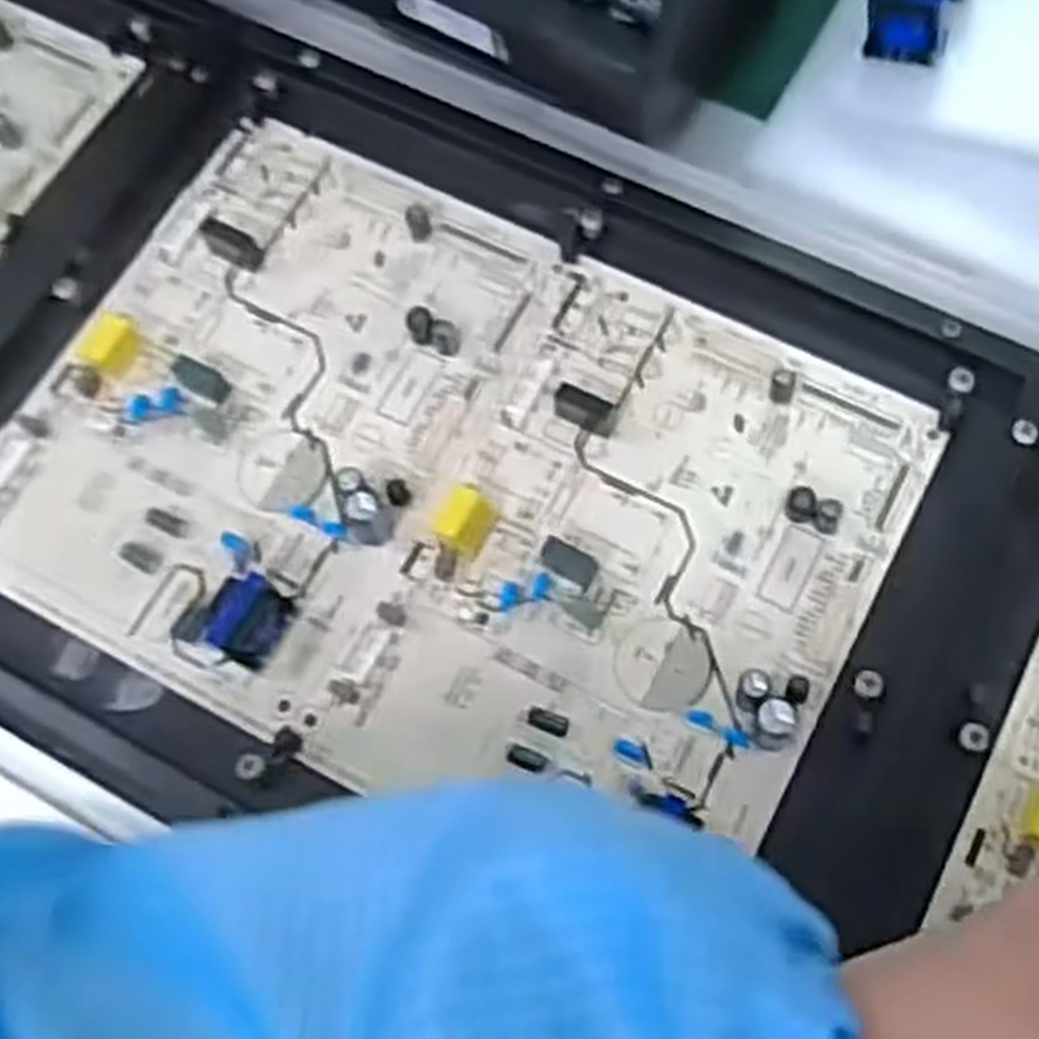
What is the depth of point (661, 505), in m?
0.382
